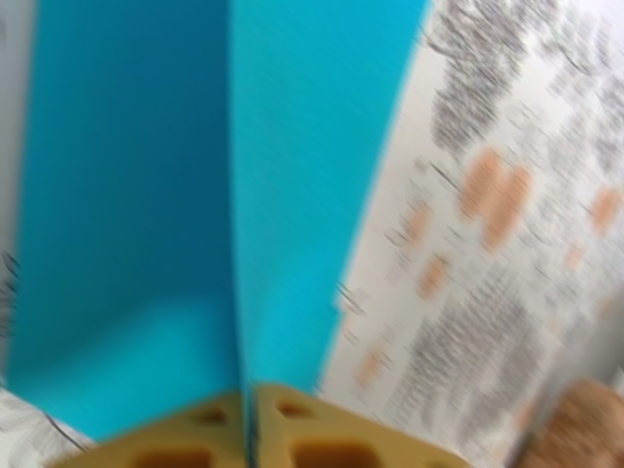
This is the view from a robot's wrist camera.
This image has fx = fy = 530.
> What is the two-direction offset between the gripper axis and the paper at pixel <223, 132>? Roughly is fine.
1 cm to the left and 4 cm up
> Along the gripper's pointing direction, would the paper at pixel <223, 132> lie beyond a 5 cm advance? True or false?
false
